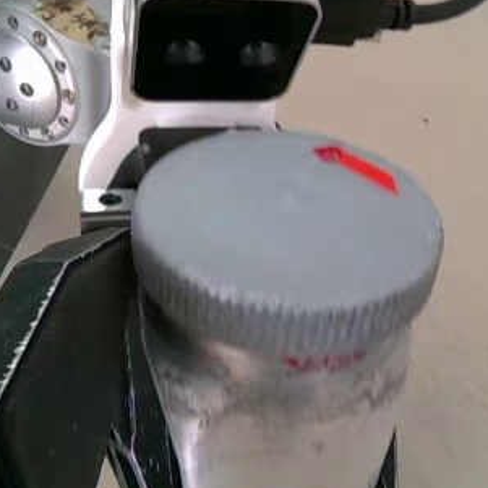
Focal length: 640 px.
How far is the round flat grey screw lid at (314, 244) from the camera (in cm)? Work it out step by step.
Real span ~ 4.6 cm
Opposite edges: (133, 237), (442, 250)
Span in pixels = sqrt((442 - 133)**2 + (250 - 237)**2) = 309 px
Distance = focal length * real span / span in pixels = 640 * 4.6 / 309 = 9.5 cm
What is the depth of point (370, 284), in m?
0.087
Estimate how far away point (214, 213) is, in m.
0.096
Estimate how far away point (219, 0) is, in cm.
13.3
